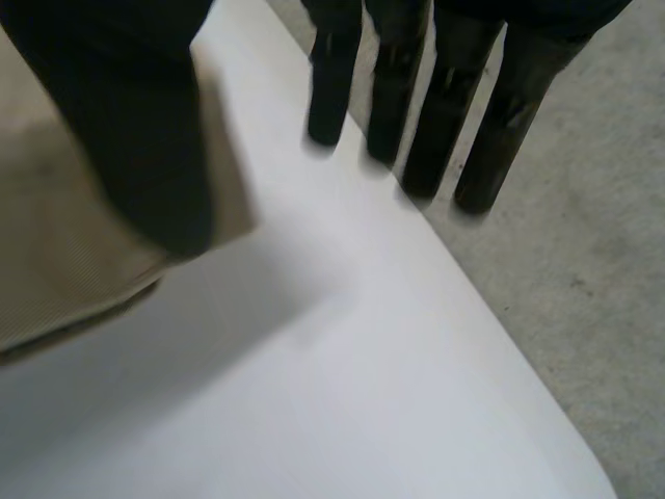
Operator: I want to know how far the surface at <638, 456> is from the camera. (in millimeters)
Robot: 503 millimeters
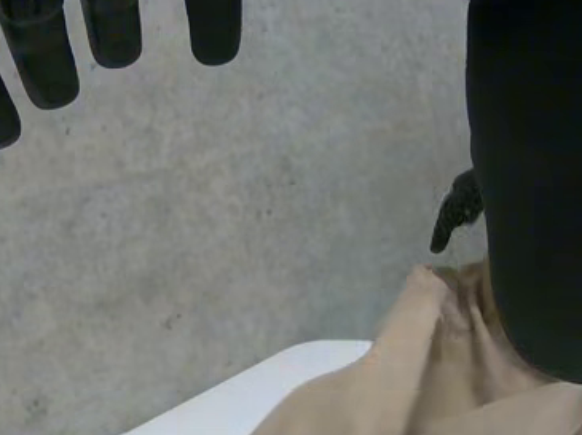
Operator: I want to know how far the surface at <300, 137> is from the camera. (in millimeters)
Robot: 1040 millimeters
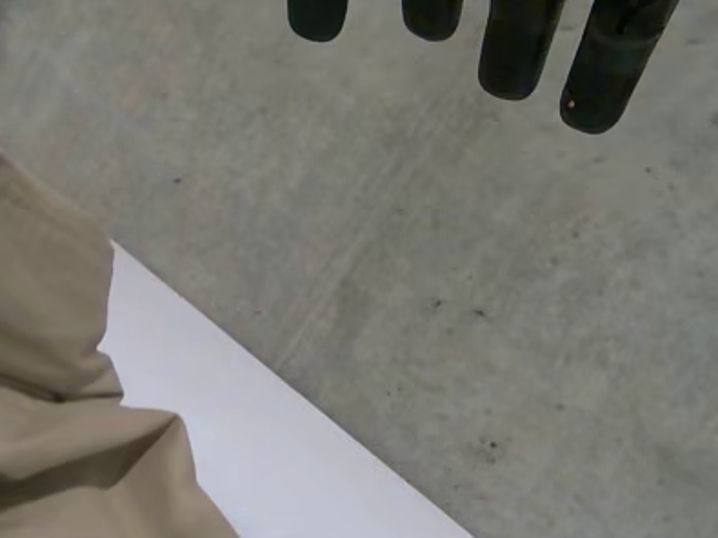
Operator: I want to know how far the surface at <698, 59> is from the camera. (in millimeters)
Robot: 601 millimeters
